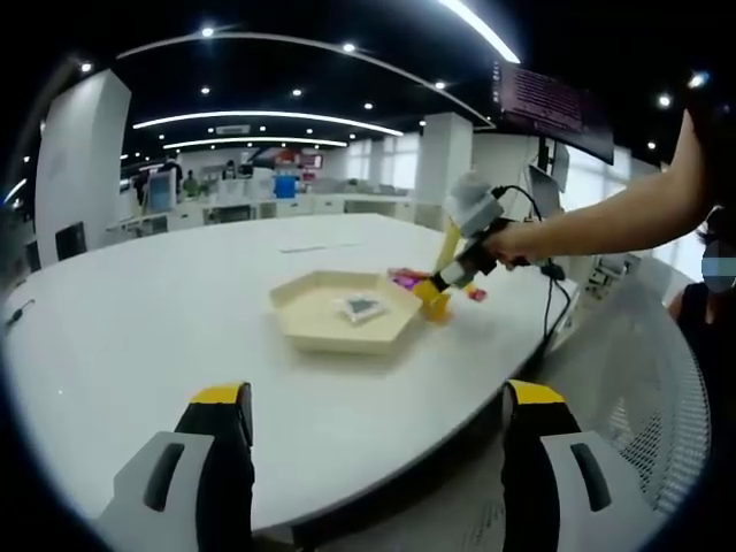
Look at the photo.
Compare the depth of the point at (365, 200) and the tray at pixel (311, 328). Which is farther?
point at (365, 200)
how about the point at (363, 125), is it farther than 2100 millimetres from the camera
yep
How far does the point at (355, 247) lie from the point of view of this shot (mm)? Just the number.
717
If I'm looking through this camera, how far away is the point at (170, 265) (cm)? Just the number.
47.2
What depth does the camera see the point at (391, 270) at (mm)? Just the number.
540
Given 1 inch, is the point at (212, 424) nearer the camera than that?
nope
